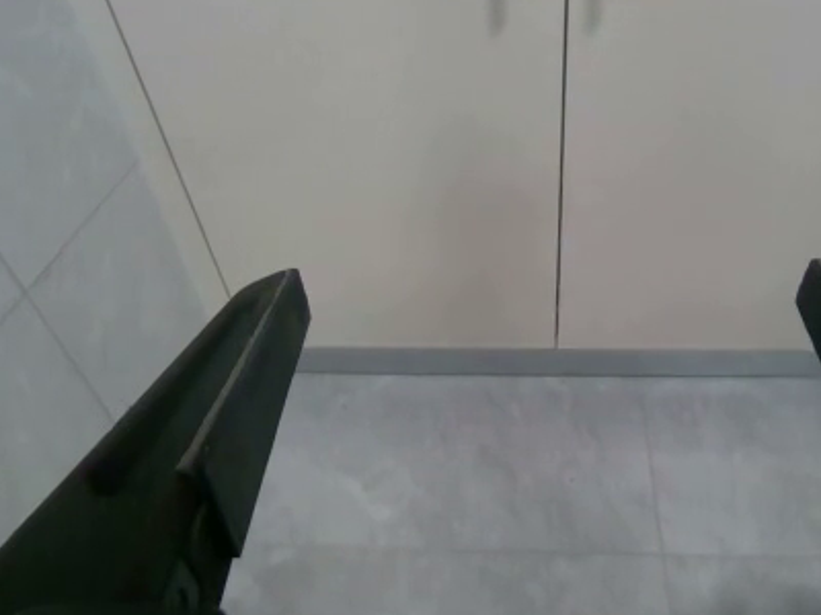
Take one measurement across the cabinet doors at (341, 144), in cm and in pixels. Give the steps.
True size: about 39.0 cm
Endpoints: (171, 144), (559, 144)
Size in pixels = 559 - 171 = 388 px
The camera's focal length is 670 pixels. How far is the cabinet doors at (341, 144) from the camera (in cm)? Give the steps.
Distance from the camera = focal length * true size / size in pixels = 670 * 39.0 / 388 = 67.3 cm
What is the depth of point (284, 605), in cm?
75.9
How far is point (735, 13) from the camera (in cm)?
56.8
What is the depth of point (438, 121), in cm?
65.1
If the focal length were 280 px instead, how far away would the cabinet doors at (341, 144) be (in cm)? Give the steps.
Distance from the camera = focal length * true size / size in pixels = 280 * 39.0 / 388 = 28.1 cm
